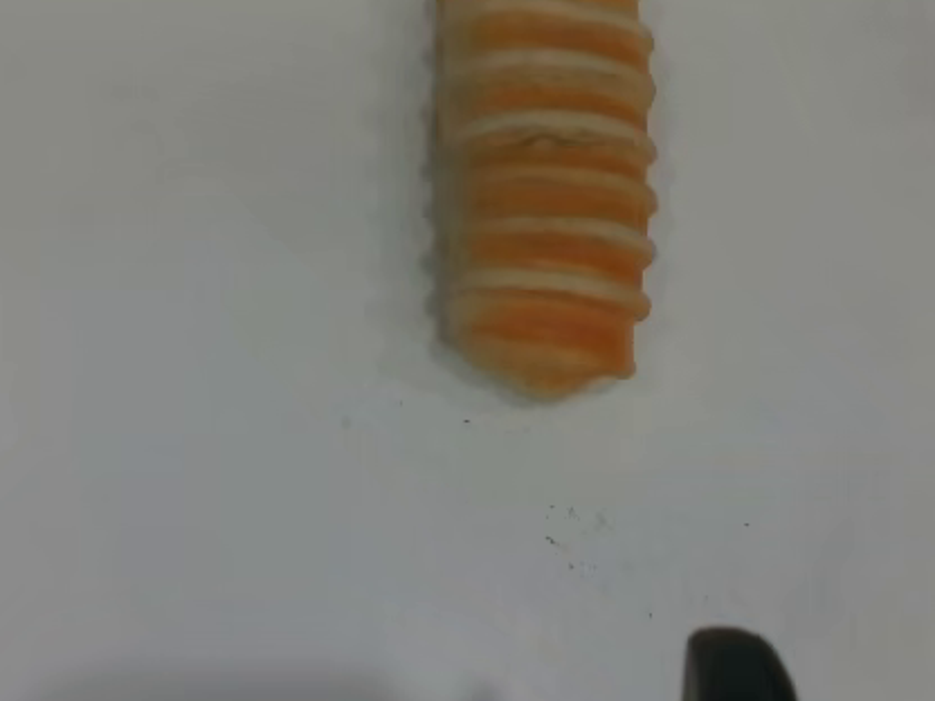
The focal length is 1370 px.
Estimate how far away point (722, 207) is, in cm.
41.0
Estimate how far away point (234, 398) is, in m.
0.365
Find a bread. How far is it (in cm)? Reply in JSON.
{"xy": [545, 43], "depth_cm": 36.6}
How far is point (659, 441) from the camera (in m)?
0.385
